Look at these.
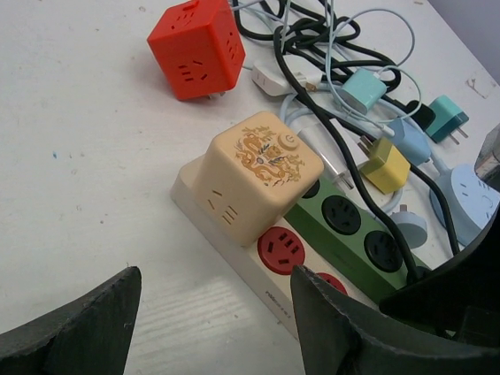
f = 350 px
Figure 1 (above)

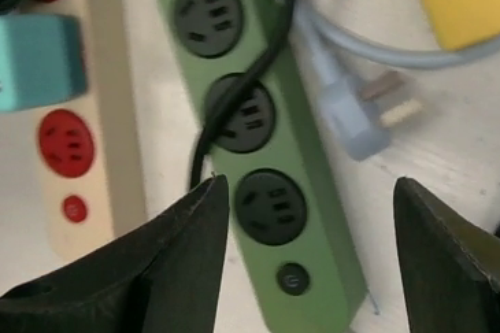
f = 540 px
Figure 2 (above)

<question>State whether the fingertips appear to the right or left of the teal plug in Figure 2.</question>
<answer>right</answer>
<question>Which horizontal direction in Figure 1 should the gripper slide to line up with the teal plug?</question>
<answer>right</answer>
